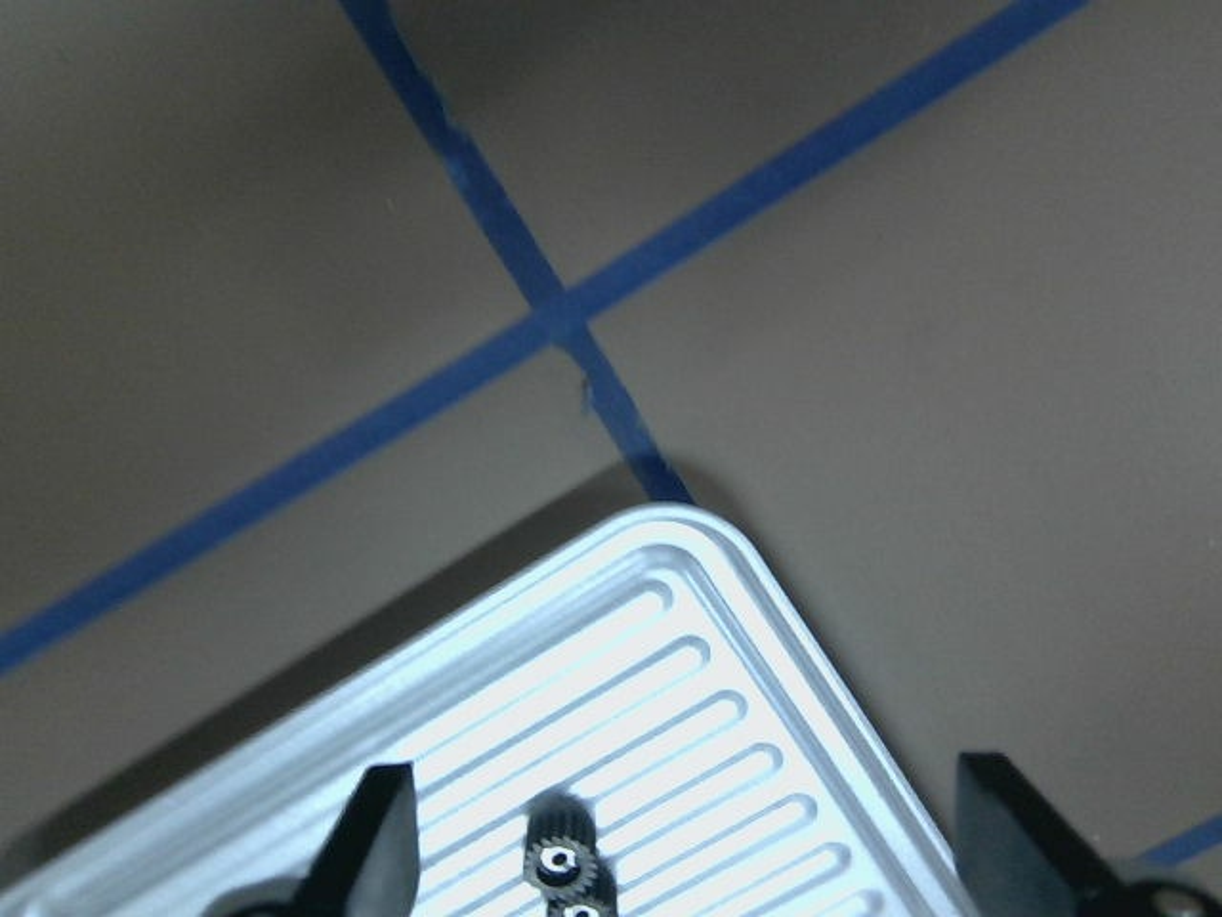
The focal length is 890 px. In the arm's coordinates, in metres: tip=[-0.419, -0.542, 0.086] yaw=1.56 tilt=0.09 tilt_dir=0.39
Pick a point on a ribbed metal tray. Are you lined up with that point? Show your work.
Ribbed metal tray: at (642, 673)
Where the gripper would land: (647, 607)
Error right in the image ≈ -0.002 m
Error up in the image ≈ -0.020 m
Image right, in the arm's axes = (cos(yaw), sin(yaw)) = (cos(1.56), sin(1.56)) = (0.011, 1.000)
Image up, in the arm's axes = (-sin(yaw), cos(yaw)) = (-1.000, 0.011)
Move = error right × image right + error up × image up = -0.002 × (0.011, 1.000) + (-0.020) × (-1.000, 0.011) = (0.020, -0.002) m
New position = tip + move = (-0.419, -0.542) + (0.020, -0.002) = (-0.399, -0.544) m
Distance to move = √(0.020² + (-0.002)²) = 0.02010 m
Lined up (within 0.02 m)? 0.02010 ≥ 0.02, so no
